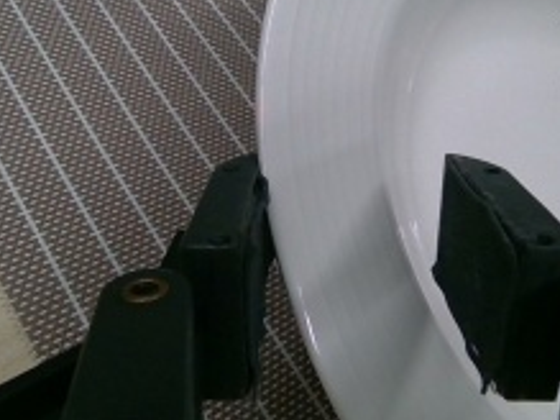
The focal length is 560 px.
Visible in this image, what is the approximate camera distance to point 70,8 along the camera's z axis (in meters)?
0.184

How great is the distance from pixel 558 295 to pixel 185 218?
106 mm

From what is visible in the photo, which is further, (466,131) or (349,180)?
(466,131)

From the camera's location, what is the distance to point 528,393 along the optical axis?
0.258 ft

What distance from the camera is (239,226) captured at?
80 millimetres

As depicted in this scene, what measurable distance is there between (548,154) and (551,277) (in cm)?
11.3

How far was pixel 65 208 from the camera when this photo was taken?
0.491ft

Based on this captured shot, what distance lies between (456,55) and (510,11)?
0.086ft

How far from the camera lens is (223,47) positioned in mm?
195

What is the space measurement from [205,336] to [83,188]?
0.091 m

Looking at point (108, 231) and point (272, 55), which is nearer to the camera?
point (272, 55)

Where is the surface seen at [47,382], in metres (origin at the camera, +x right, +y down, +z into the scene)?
(-0.028, 0.020, 0.069)

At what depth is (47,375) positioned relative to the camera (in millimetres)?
69

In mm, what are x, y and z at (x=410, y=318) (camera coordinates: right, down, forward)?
(22, 18, 93)

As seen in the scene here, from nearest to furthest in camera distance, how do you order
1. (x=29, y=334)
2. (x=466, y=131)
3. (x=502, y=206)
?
(x=502, y=206)
(x=29, y=334)
(x=466, y=131)

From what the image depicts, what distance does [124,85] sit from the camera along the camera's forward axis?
6.86 inches

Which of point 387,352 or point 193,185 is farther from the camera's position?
point 193,185

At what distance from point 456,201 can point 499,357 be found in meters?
0.027

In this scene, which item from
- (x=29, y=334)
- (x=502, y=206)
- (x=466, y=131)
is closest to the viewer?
(x=502, y=206)

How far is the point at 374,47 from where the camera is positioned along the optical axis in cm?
11.8

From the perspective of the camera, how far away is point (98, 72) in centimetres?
17.4

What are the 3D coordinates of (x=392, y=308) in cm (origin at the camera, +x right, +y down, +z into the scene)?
(1.9, 1.6, 9.2)

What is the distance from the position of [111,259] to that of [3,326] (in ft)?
0.092
